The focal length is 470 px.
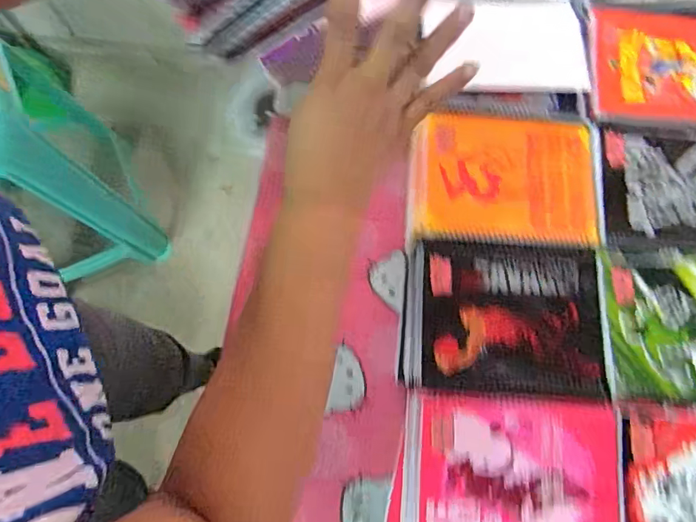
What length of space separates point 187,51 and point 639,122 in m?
1.211

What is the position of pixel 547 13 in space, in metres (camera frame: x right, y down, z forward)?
(0.262, -0.324, 0.610)

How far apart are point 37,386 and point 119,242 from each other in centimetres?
100.9

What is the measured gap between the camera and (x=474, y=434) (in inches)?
18.80

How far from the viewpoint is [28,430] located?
232 millimetres

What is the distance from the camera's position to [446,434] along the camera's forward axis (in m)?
0.480

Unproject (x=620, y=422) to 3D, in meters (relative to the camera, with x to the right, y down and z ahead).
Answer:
(0.281, 0.166, 0.476)

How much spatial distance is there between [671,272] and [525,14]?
0.371m

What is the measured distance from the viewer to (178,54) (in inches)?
53.74

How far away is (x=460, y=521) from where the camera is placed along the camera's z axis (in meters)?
0.454

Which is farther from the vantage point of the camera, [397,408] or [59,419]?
[397,408]

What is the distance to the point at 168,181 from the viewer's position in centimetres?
138.4

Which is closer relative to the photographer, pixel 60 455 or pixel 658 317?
pixel 60 455

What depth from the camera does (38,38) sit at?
1422 millimetres

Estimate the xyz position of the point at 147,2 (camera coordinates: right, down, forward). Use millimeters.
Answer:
(-515, -666, 1240)

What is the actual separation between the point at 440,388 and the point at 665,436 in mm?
234

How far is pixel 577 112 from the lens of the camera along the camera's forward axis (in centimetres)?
56.3

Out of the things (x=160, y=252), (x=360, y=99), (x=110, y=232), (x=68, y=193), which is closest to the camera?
(x=360, y=99)

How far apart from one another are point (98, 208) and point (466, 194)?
2.974 ft

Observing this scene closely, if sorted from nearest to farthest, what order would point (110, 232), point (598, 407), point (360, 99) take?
1. point (360, 99)
2. point (598, 407)
3. point (110, 232)

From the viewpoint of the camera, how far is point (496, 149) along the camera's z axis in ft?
1.823

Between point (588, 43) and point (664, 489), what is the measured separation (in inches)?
20.95

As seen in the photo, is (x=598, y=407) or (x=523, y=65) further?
(x=523, y=65)
